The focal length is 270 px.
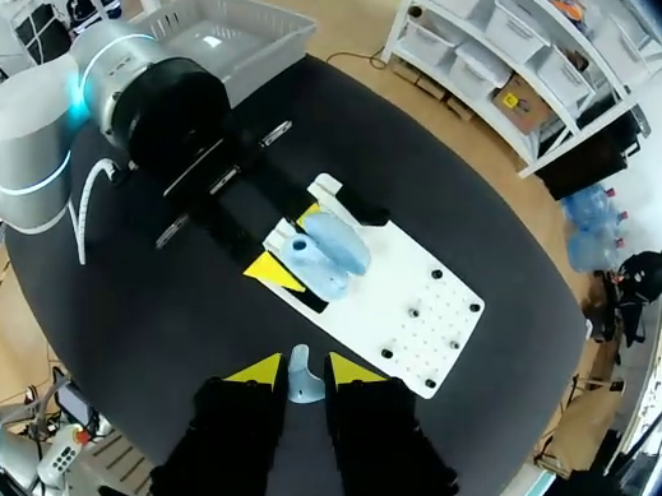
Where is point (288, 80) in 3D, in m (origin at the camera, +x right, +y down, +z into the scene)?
(-0.064, -0.274, 0.376)

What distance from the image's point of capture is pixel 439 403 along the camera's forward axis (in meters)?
0.307

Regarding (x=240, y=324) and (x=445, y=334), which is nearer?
(x=240, y=324)

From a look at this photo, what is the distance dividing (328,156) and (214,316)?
0.833 feet

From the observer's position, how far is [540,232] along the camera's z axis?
1.326 meters

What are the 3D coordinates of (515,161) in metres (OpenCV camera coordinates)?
(1.225, -0.581, 1.408)

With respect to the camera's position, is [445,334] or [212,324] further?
[445,334]

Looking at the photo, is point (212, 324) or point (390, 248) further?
point (390, 248)

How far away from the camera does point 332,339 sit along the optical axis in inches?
11.96

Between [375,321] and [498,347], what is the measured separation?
217mm

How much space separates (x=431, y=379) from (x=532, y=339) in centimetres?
22.4

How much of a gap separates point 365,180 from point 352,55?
60.56 inches

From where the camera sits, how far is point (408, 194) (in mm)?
362

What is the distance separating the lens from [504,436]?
31.0 cm

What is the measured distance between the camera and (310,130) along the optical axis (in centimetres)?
36.0

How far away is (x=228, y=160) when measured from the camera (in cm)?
16.6

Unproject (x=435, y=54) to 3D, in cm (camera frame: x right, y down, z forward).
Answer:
(61.1, -110.7, 115.9)

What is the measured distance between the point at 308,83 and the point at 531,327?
1.809 feet

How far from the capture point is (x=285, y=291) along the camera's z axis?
303 millimetres

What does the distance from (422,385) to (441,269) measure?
0.156m

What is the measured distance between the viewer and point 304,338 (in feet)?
0.985
